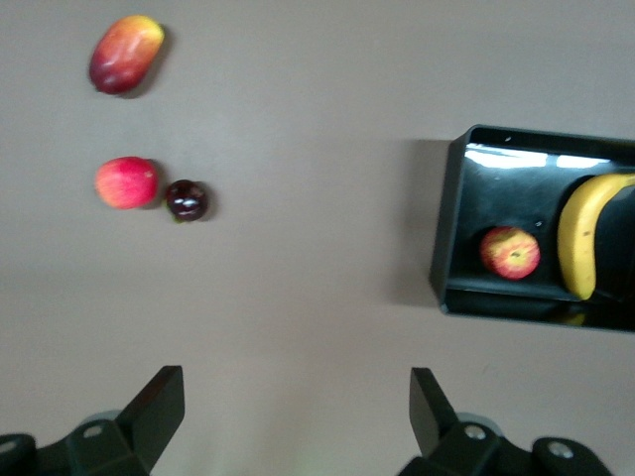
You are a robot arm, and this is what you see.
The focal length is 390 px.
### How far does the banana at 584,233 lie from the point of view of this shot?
About 0.536 metres

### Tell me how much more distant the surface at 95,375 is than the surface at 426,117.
About 0.085 metres

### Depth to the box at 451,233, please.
About 0.482 metres

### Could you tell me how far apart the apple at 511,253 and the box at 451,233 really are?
About 0.103 metres

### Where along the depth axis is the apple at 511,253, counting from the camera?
About 0.518 metres

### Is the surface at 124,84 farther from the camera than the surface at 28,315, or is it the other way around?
The surface at 28,315

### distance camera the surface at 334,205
About 0.578 metres

